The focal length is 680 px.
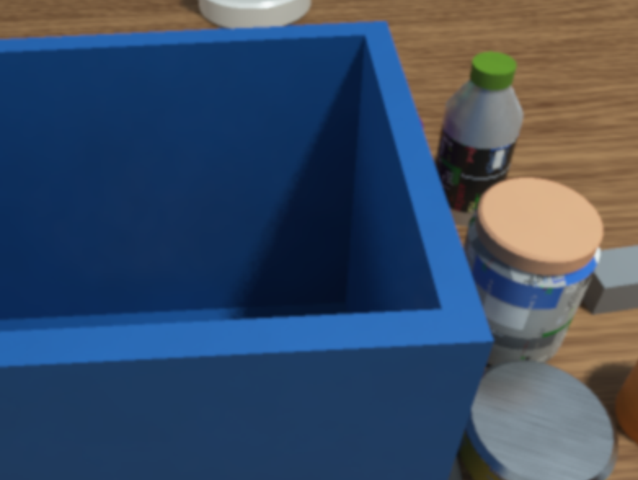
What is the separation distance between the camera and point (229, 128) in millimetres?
375

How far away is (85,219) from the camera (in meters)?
0.42

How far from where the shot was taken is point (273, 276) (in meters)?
0.47

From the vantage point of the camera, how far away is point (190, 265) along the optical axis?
455mm

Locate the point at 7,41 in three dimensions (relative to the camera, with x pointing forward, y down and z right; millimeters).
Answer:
(334, -102, -161)

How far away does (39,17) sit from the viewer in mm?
792

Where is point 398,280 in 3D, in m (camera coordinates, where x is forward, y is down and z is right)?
(0.292, 0.017, 0.033)

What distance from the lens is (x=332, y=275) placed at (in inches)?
18.71

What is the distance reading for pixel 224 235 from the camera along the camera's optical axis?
438 mm

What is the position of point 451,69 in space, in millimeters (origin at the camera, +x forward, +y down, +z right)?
(720, -181, 139)

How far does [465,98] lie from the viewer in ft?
1.62

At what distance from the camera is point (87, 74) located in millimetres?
341
